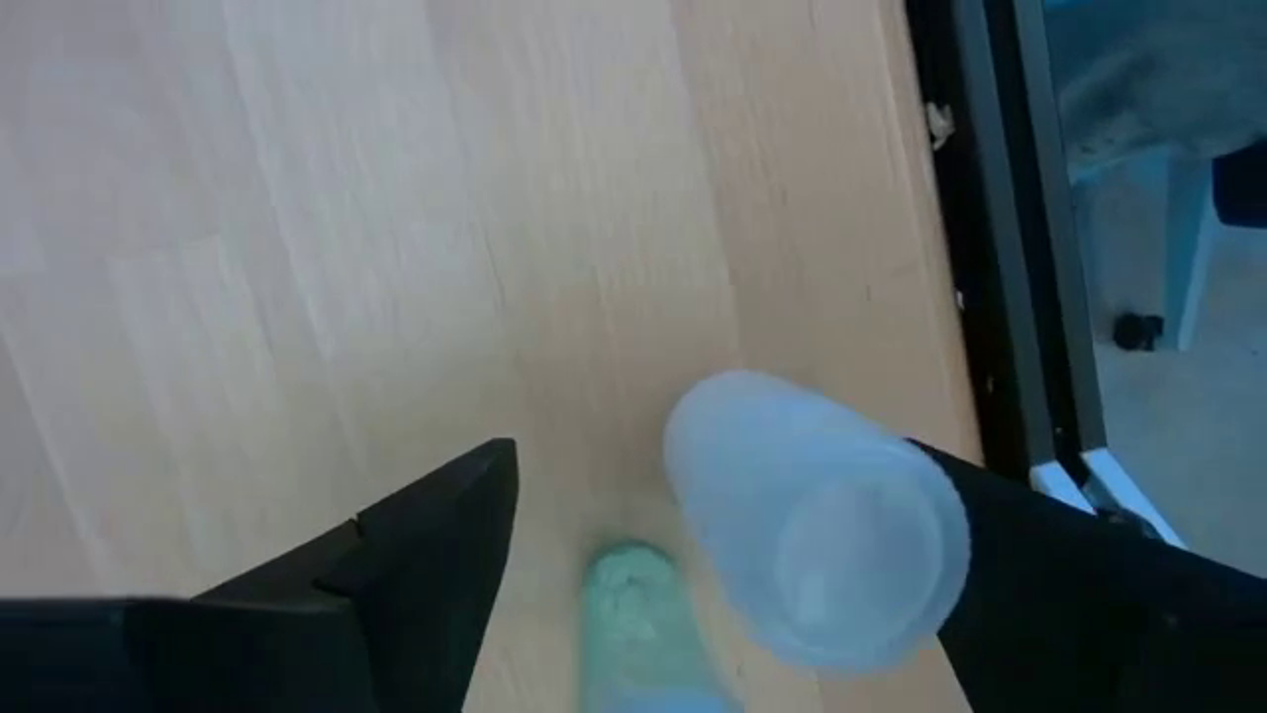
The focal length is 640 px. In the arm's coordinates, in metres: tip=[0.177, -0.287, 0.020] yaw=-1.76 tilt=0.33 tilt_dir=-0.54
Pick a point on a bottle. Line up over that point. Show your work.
Bottle: pixel (820, 504)
Where the gripper would land: (699, 474)
Gap right in the image ≈ 0.006 m
Gap up in the image ≈ 0.004 m
Image right, in the arm's axes = (cos(yaw), sin(yaw)) = (cos(-1.76), sin(-1.76)) = (-0.188, -0.982)
Image up, in the arm's axes = (-sin(yaw), cos(yaw)) = (0.982, -0.188)
Move = gap right × image right + gap up × image up = 0.006 × (-0.188, -0.982) + 0.004 × (0.982, -0.188) = (0.003, -0.007) m
Goal = tip + move = (0.177, -0.287) + (0.003, -0.007) = (0.180, -0.294) m
Length of the move = √(0.003² + (-0.007)²) = 0.008 m
Already lined up (within 0.02 m)? 0.008 < 0.02, so yes
